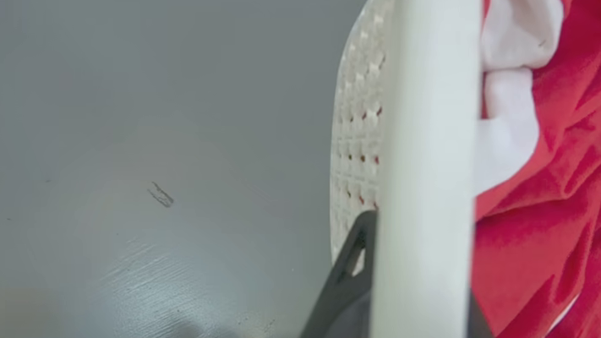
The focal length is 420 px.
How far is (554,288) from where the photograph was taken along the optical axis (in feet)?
0.458

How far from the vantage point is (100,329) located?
0.378 metres

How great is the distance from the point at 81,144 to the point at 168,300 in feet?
0.490

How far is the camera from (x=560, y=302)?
0.468ft

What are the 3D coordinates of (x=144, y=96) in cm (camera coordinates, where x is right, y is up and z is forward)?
(-12.2, 5.7, 35.8)

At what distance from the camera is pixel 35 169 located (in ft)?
1.159

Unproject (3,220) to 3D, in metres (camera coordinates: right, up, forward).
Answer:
(-0.228, -0.040, 0.355)

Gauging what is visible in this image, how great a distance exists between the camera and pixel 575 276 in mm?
142

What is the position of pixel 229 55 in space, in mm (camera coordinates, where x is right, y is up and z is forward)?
(-56, 94, 361)

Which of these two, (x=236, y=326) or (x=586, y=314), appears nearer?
(x=586, y=314)

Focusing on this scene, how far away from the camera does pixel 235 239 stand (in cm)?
38.7

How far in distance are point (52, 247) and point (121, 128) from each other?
0.367 feet

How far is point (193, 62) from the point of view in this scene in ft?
1.174

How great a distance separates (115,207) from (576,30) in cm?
35.1

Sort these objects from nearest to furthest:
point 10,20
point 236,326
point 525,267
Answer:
point 525,267 → point 10,20 → point 236,326

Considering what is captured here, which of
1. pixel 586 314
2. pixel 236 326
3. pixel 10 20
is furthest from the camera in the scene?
pixel 236 326

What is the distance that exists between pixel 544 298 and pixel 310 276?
0.926 feet

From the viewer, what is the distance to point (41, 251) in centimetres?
36.2

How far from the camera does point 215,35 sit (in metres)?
0.357

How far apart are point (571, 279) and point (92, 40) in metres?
0.361

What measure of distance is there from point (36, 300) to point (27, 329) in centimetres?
2.6

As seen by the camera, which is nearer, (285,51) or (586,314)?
(586,314)
